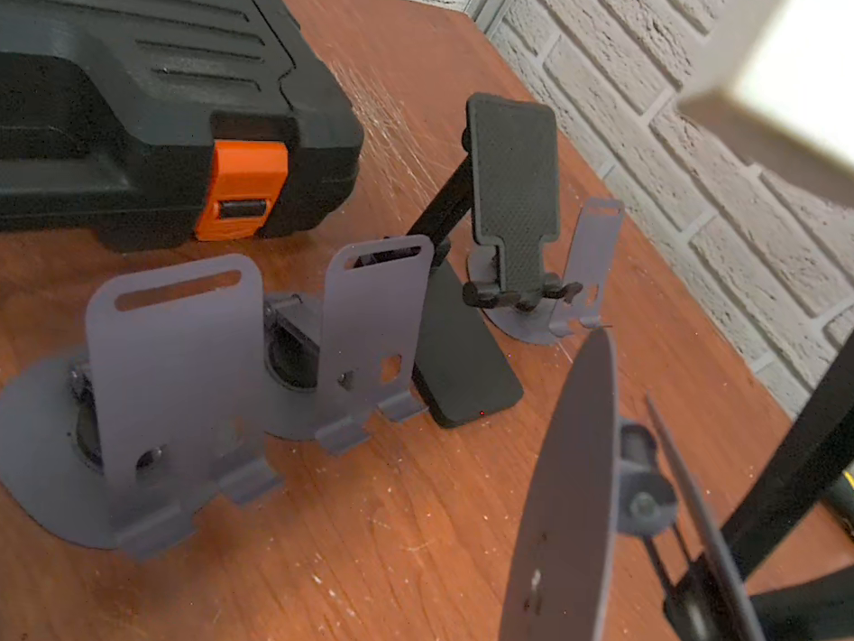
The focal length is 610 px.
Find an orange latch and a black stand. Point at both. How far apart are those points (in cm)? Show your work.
Orange latch: at (245, 188), depth ≈ 28.3 cm
Black stand: at (499, 199), depth ≈ 29.8 cm
Gap in the image plane ≈ 11.9 cm
Depth gap = 29.8 - 28.3 = 1.5 cm
Total distance = sqrt(gap in the image plane^2 + depth gap^2) = sqrt(11.9^2 + 1.5^2) = 12.0 cm
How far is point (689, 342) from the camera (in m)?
0.551
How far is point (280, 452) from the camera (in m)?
0.273
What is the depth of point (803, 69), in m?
0.066
